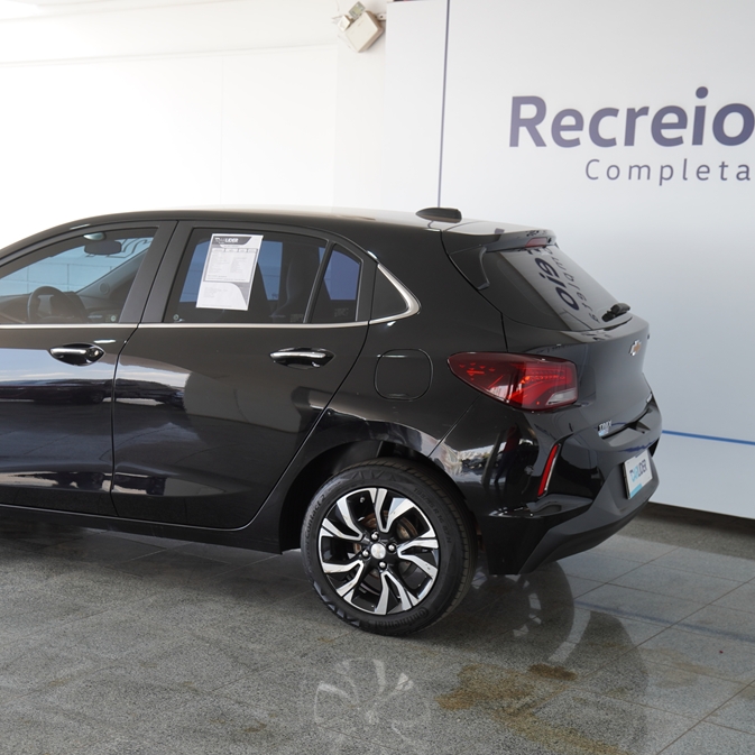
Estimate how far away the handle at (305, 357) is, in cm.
471.5
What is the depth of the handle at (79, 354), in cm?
511.9
